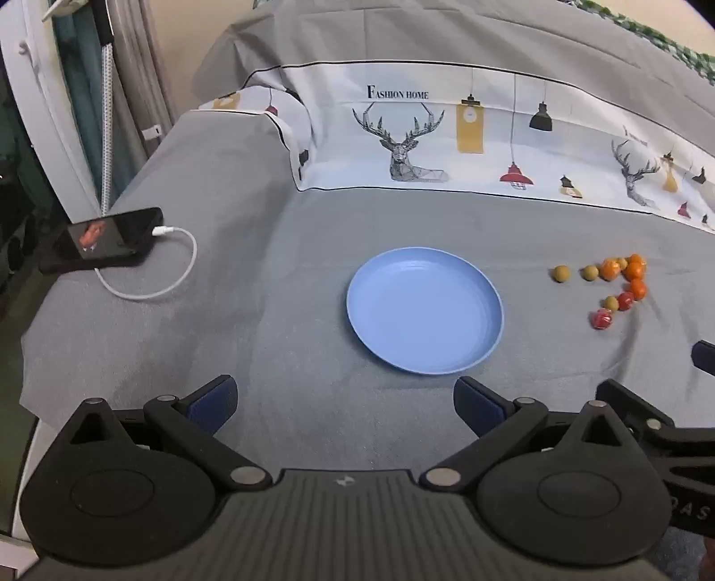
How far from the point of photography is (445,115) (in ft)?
2.02

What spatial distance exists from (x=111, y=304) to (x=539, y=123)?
0.82m

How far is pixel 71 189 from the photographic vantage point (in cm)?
73.0

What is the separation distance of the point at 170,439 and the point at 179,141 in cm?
51.6

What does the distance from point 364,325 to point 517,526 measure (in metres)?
0.37

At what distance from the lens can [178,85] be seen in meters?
0.79

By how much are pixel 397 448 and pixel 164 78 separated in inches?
44.47

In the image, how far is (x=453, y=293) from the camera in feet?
1.45

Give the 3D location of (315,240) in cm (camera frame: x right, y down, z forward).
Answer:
(-5.3, -9.4, 52.6)

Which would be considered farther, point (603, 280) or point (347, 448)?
point (603, 280)

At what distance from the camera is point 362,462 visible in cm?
31.6

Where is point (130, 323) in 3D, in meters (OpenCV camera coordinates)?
(-0.190, 0.021, 0.246)

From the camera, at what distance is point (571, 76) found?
0.49 meters

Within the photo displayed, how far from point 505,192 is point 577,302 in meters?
0.29

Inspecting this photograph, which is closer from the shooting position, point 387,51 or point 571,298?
point 571,298

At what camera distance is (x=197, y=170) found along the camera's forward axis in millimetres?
382

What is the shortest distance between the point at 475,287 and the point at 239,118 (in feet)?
1.50

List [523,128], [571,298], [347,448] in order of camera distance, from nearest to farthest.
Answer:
[347,448] → [571,298] → [523,128]

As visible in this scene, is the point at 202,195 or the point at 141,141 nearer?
the point at 202,195

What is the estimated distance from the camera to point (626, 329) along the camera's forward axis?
1.261 feet

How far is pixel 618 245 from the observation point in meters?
0.50

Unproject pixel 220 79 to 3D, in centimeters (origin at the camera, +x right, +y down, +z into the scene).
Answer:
(-30.3, -51.9, 61.8)

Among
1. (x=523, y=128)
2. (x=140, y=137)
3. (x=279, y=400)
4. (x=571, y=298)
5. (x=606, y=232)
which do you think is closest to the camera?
(x=279, y=400)
